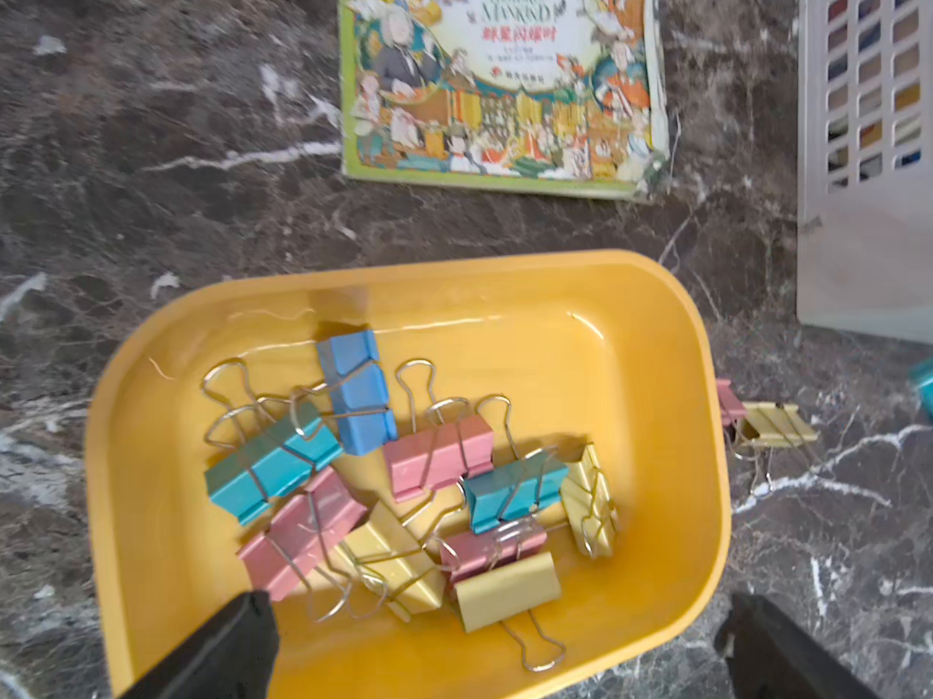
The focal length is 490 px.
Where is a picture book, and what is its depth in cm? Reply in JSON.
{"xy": [502, 85], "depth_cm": 26.5}
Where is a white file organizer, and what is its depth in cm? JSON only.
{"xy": [926, 257], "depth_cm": 26.9}
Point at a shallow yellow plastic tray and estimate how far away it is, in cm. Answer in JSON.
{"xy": [574, 332], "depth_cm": 27.5}
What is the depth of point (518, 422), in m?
0.260
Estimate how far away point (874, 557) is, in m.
0.356
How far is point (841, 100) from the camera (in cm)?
32.6
